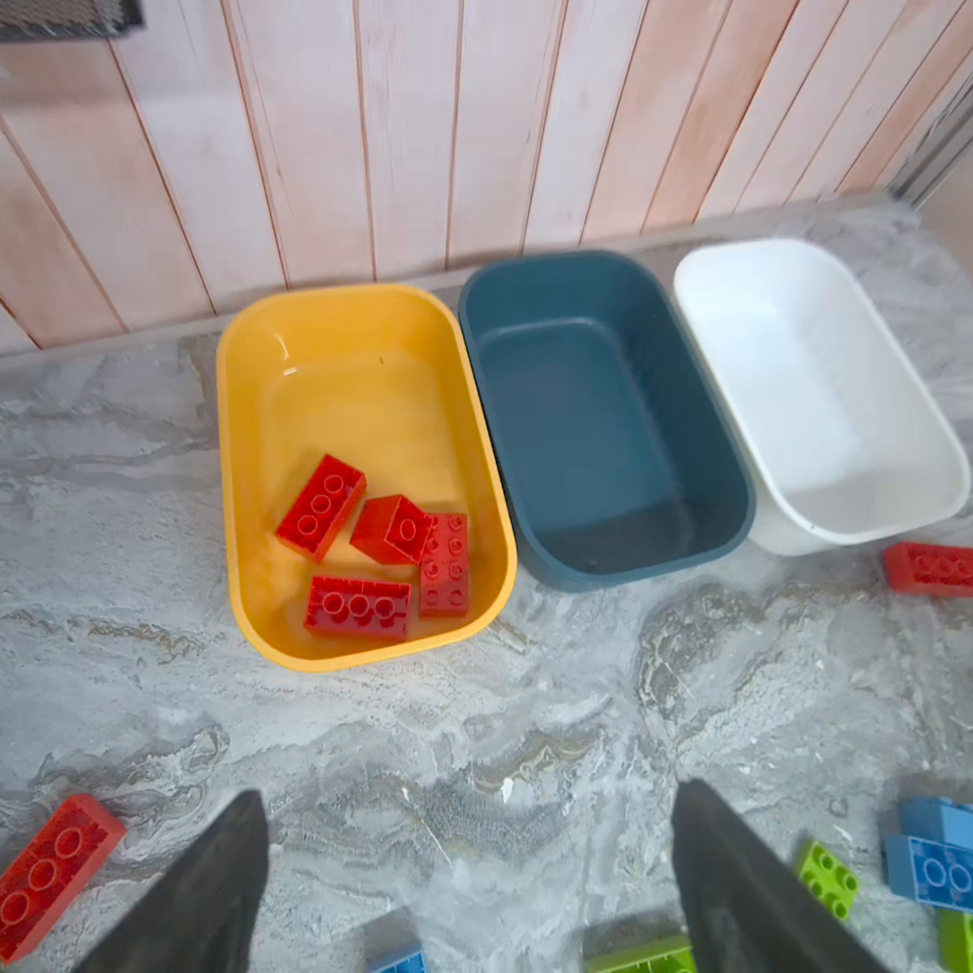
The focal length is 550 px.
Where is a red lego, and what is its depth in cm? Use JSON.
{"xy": [72, 846], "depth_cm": 28.8}
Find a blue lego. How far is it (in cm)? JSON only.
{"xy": [936, 819], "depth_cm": 32.9}
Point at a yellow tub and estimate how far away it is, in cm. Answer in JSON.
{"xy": [342, 366], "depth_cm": 42.9}
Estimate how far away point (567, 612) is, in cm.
38.1
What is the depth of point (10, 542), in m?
0.360
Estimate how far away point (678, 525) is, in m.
0.411
